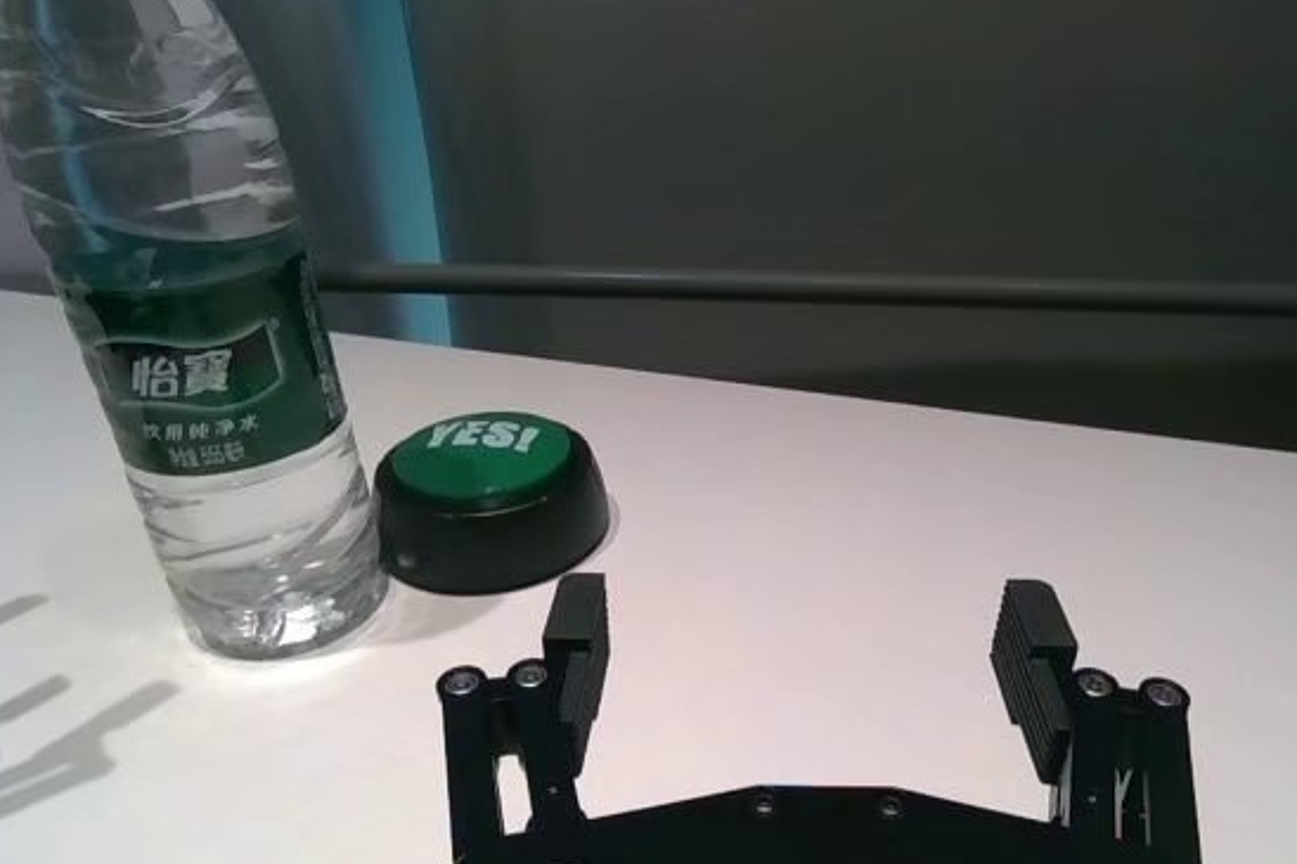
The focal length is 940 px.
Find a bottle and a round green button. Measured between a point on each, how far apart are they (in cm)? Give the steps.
Bottle: pixel (145, 152), depth ~ 21.4 cm
Round green button: pixel (495, 455), depth ~ 33.0 cm
Difference in the image plane ~ 8.4 cm
Depth difference = 33.0 - 21.4 = 11.6 cm
Distance = sqrt(difference in the image plane**2 + depth difference**2) = sqrt(8.4**2 + 11.6**2) = 14.3 cm
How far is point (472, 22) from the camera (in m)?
0.854
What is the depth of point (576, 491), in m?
0.333
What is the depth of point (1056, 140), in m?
0.819
